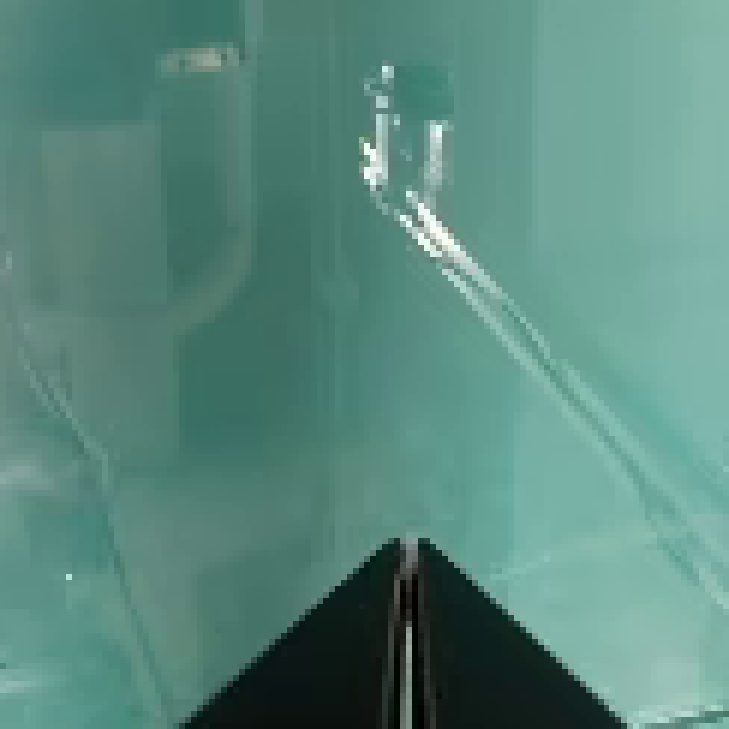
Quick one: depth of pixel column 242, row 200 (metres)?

0.277

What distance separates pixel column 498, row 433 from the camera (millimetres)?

315

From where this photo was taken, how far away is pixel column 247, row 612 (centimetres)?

32.0

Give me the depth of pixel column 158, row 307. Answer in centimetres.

28.2

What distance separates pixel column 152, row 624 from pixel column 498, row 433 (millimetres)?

86

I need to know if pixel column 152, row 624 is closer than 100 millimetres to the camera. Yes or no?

No

